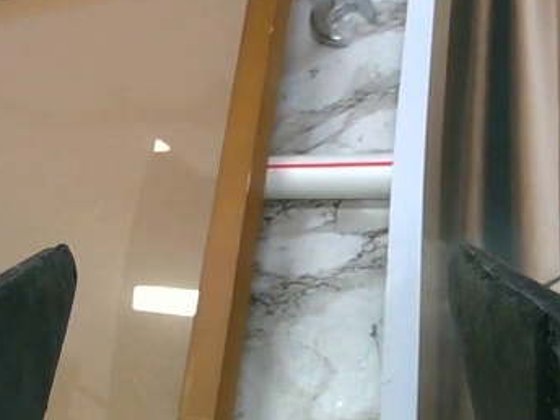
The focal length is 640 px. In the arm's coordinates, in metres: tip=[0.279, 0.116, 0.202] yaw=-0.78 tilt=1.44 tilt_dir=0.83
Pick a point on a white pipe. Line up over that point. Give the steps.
White pipe: at (306, 178)
Going straight down, the gripper lands at: (399, 414)
Error right in the picture ≈ -0.034 m
Error up in the picture ≈ 0.124 m
Picture right, in the arm's axes = (cos(yaw), sin(yaw)) = (cos(-0.78), sin(-0.78)) = (0.711, -0.703)
Picture up, in the arm's axes = (-sin(yaw), cos(yaw)) = (0.703, 0.711)
Move = error right × picture right + error up × picture up = -0.034 × (0.711, -0.703) + 0.124 × (0.703, 0.711) = (0.063, 0.112) m
Target = tip + move = (0.279, 0.116) + (0.063, 0.112) = (0.342, 0.228) m
Distance to move = √(0.063² + 0.112²) = 0.129 m
Already lined up (within 0.02 m)? 0.129 ≥ 0.02, so no
